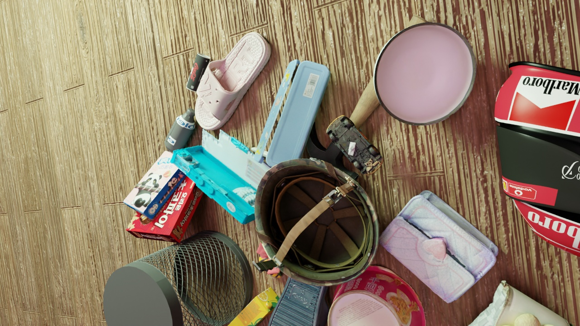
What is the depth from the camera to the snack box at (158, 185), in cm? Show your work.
Opposite edges: (173, 153), (130, 207)
Physical span across the line of sight ≈ 15.5 cm
Apparent span = sqrt((173 - 130)^2 + (207 - 153)^2) = 69 px
Focal length ≈ 420 px
Depth = focal length * physical span / apparent span = 420 * 15.5 / 69 = 94.3 cm
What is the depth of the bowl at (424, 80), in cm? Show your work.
Opposite edges: (424, 22), (424, 125)
Physical span across the line of sight ≈ 16.2 cm
Apparent span = 125 - 22 = 103 px
Depth = focal length * physical span / apparent span = 420 * 16.2 / 103 = 66.1 cm
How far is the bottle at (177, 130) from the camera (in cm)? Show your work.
Opposite edges: (193, 109), (170, 151)
Physical span across the line of sight ≈ 11.0 cm
Apparent span = sqrt((193 - 170)^2 + (151 - 109)^2) = 48 px
Depth = focal length * physical span / apparent span = 420 * 11.0 / 48 = 96.2 cm
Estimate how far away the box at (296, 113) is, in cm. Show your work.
Opposite edges: (310, 61), (271, 166)
Physical span across the line of sight ≈ 21.0 cm
Apparent span = sqrt((310 - 271)^2 + (166 - 61)^2) = 112 px
Depth = focal length * physical span / apparent span = 420 * 21.0 / 112 = 78.8 cm
